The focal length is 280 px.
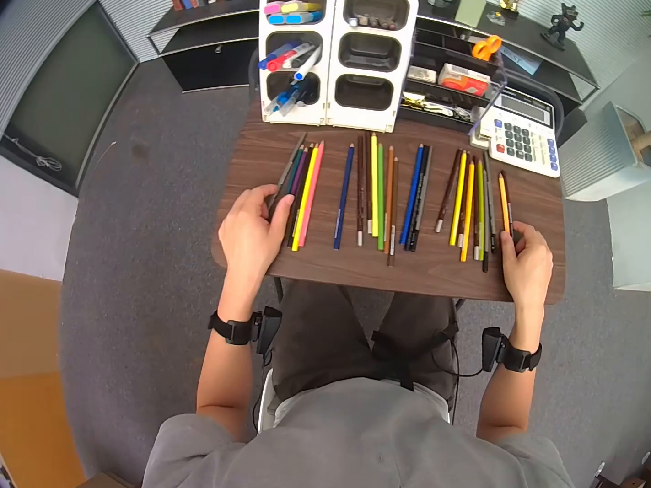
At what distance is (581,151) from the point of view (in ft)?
3.104

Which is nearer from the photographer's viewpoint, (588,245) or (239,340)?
(239,340)

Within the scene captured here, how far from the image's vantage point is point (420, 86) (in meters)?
0.424

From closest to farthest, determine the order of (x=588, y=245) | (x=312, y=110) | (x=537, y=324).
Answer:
1. (x=537, y=324)
2. (x=312, y=110)
3. (x=588, y=245)

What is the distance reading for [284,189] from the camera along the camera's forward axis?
408 mm

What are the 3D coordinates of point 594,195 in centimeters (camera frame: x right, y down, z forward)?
(151.3, -29.6, 102.6)

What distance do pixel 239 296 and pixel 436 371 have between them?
1.348 feet

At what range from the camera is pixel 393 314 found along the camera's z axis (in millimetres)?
600

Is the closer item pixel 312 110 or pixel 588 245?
pixel 312 110

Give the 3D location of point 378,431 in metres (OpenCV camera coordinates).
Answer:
(0.053, 0.210, 0.259)

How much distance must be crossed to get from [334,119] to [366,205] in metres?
0.146

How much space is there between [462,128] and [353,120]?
0.640ft

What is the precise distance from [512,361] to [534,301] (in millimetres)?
94

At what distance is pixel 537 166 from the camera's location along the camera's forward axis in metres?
0.374

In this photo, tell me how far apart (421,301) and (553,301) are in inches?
11.09

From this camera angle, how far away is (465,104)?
0.402 metres

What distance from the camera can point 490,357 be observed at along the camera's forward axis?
34.0 cm

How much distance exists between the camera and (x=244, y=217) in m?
0.340

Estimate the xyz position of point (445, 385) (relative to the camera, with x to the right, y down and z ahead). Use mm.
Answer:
(238, 291, 483)

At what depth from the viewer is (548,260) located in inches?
11.86

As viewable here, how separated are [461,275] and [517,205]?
0.156m

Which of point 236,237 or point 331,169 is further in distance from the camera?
point 331,169

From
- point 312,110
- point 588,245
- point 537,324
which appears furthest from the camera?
point 588,245
